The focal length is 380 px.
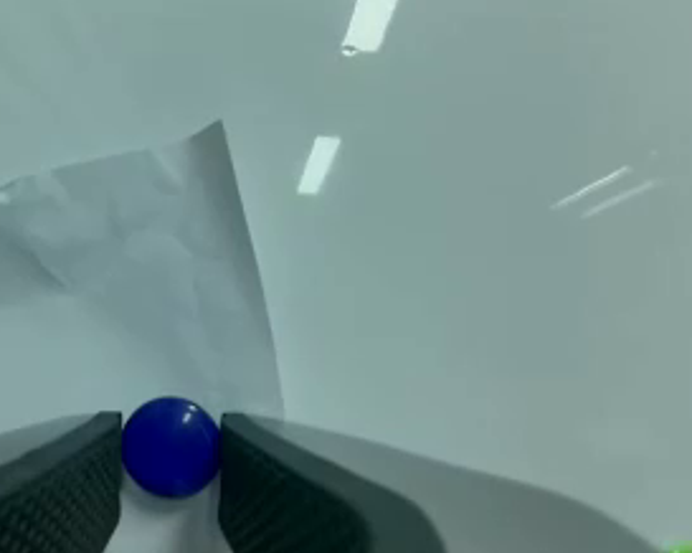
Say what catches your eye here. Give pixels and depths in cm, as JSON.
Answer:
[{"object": "sheet", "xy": [62, 265], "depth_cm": 10.1}, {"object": "blue magnet", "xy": [168, 445], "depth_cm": 10.1}]

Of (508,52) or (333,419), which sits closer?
(333,419)

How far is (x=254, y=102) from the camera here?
0.125m

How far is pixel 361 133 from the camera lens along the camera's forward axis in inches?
5.18

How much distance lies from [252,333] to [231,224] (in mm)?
34

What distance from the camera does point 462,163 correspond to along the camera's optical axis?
0.139 meters

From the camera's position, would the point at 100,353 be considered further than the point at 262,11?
No

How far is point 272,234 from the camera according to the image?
0.391 feet

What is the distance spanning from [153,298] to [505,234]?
117 millimetres

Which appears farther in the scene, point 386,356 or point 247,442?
point 386,356

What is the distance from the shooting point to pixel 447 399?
12.5cm

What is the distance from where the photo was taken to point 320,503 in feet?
0.236

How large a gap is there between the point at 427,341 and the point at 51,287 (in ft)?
0.396

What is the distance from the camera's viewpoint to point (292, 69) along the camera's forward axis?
0.428 ft

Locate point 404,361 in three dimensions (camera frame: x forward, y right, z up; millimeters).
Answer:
(123, 18, -25)

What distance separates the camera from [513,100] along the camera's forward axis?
0.149 meters

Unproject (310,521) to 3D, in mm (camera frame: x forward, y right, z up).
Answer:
(74, -4, -48)

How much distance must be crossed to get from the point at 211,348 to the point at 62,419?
5.5 centimetres
